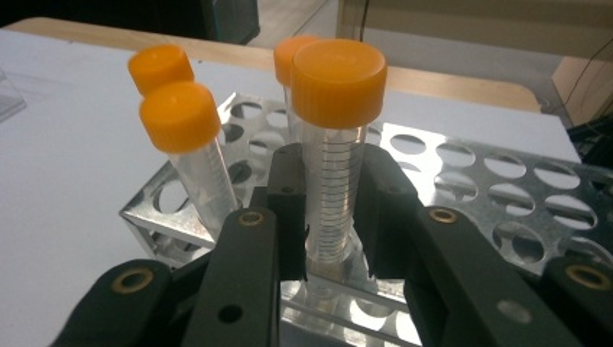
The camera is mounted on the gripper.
The distance from the camera to the spot at pixel (185, 282) is sixty-three millimetres.
The distance between the lens and the metal rack near (464, 180) is one hundred forty-six millimetres.
The camera is separated from the spot at pixel (155, 273) by fifty-seven millimetres.
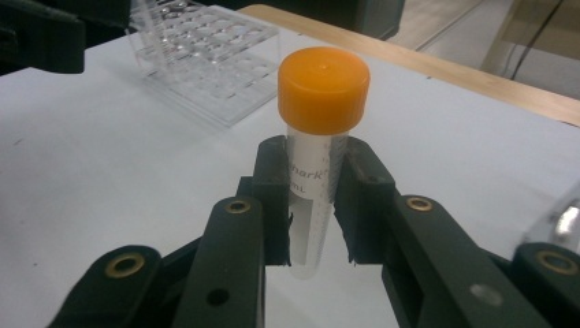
The distance from the camera to the spot at pixel (302, 44) is four hundred twenty-four millimetres.
The distance between the lens and the orange screw cap near (323, 94) is fifty-six millimetres.
The camera is separated from the spot at pixel (30, 301) by one hundred eighty millimetres.
